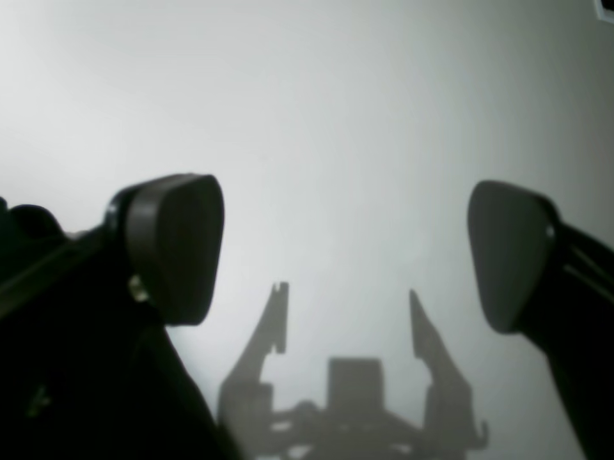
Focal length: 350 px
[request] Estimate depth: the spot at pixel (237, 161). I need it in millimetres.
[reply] 261 millimetres.
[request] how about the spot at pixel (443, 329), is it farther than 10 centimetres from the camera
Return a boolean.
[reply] True
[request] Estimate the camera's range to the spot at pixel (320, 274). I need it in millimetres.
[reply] 247 millimetres.
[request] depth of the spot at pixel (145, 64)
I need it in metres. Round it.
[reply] 0.27 metres.
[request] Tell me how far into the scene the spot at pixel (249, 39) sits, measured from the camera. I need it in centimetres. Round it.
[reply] 29 centimetres.
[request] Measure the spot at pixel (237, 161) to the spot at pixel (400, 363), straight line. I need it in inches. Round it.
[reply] 7 inches.
